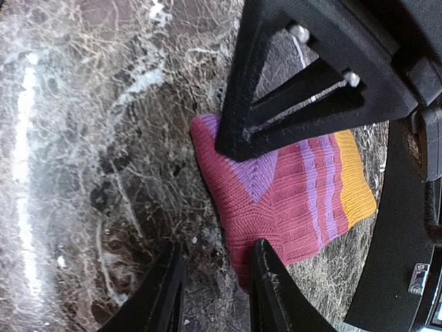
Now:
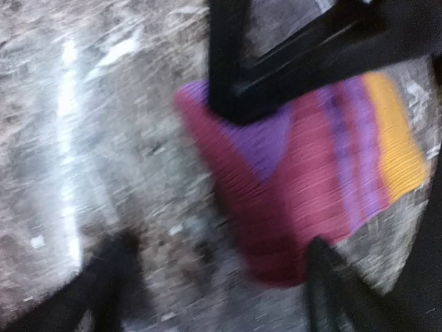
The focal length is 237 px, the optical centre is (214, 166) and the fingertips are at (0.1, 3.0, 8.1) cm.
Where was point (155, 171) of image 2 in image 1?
[180, 187]
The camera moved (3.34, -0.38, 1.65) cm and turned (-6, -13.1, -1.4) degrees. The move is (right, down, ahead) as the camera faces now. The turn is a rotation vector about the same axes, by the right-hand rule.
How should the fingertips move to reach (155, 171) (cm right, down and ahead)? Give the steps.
Match in image 1: (180, 187)
Lens distortion: small
Corrected for the turn = (180, 187) rotated by (6, 13.1, 1.4) degrees = (234, 162)
Parallax in x = 234 - 155 = 79 px
Pixels from centre = 234 - 214 = 20 px
Depth = (focal length · move right - pixels from centre · move ahead) / parallax = (237 · 3.34 - 20 · 1.65) / 79 = (791.58 - 33) / 79 = 758.58 / 79 = 9.6 cm
Right of the camera = (x - centre x) · depth / focal length = (155 - 214) · 9.6 / 237 = -2.4 cm
Down from the camera = (y - centre y) · depth / focal length = (171 - 166) · 9.6 / 237 = 0.2 cm
Offset = (right, down, depth) - fingertips = (-2.4, 0.2, 9.6) - (0.1, 3.0, 8.1) = (-2.5, -2.8, 1.5) cm
Would closing now pinch that exact spot? no
